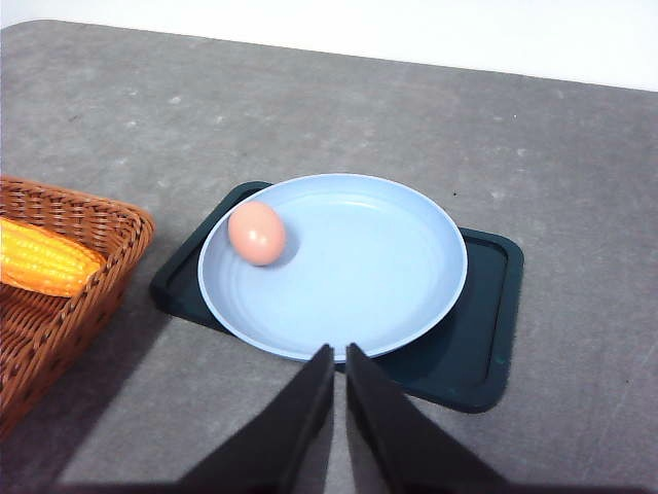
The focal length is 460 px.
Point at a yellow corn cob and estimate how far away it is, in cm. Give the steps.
Location: (41, 257)
Edges: (40, 292), (54, 232)
Apparent span = sqrt((54 - 40)^2 + (292 - 232)^2) = 62 px
Real span ≈ 4.4 cm
Depth = focal length * real span / apparent span = 460 * 4.4 / 62 = 32.6 cm
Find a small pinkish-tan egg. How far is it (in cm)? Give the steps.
Location: (256, 233)
Edges: (235, 211), (279, 255)
Apparent span = sqrt((279 - 235)^2 + (255 - 211)^2) = 62 px
Real span ≈ 5.0 cm
Depth = focal length * real span / apparent span = 460 * 5.0 / 62 = 37.1 cm
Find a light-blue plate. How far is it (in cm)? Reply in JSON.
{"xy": [370, 268], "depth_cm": 37.1}
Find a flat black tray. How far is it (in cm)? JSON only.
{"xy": [473, 340], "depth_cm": 32.5}
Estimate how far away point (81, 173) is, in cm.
48.6
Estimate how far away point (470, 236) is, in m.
0.398
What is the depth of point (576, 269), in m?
0.379
